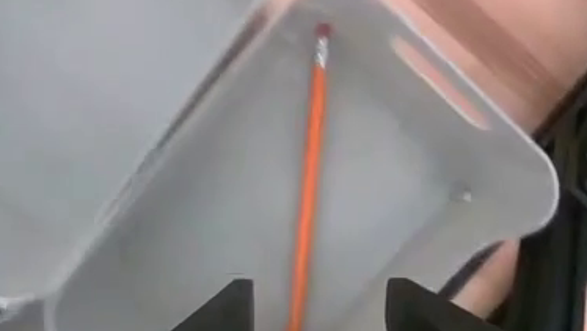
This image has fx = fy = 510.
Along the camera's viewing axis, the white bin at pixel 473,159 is 27.2 cm out.
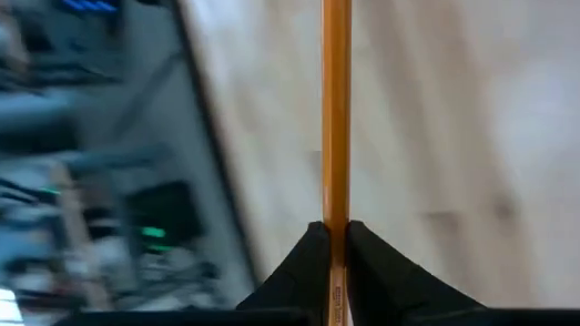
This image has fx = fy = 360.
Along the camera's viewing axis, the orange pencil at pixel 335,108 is 9.4 cm out.
